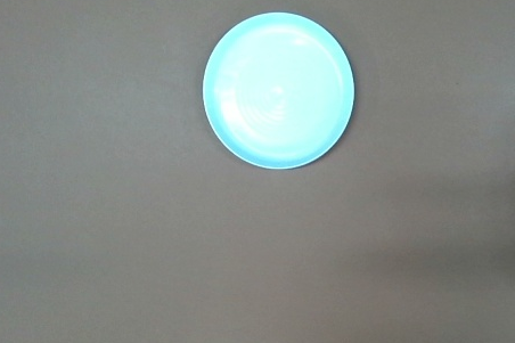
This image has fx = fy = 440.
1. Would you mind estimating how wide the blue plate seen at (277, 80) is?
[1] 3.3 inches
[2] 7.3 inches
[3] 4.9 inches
[2] 7.3 inches
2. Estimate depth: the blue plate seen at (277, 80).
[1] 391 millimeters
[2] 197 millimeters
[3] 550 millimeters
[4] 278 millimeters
[3] 550 millimeters
